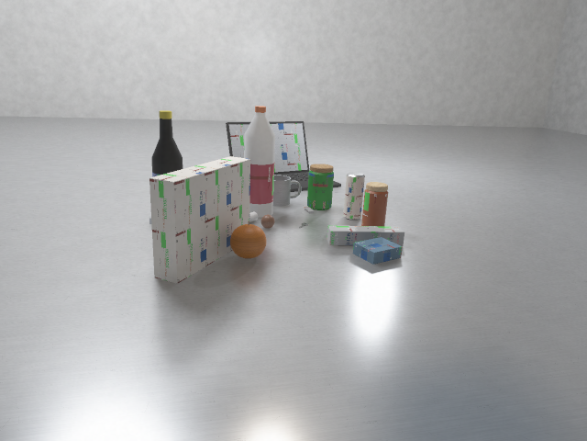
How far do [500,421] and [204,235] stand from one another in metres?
0.634

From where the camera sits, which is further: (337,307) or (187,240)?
(187,240)

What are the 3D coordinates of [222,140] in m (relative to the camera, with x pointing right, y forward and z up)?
(-0.422, 2.757, 0.476)

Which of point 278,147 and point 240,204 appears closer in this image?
point 240,204

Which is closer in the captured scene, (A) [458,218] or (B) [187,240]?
(B) [187,240]

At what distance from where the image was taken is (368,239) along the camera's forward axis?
1.162 m

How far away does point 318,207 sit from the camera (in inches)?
56.68

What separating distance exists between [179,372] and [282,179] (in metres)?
0.945

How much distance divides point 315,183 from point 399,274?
497 mm

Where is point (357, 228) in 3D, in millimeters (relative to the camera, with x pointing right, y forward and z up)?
(162, 1177, -20)

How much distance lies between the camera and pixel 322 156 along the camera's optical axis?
2372mm

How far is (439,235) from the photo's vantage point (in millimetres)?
1269

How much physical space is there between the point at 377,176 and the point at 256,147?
2.673ft

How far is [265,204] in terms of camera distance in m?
1.346

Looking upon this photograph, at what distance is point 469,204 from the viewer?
1600 millimetres

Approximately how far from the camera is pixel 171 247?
0.896 m

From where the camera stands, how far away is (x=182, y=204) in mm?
890
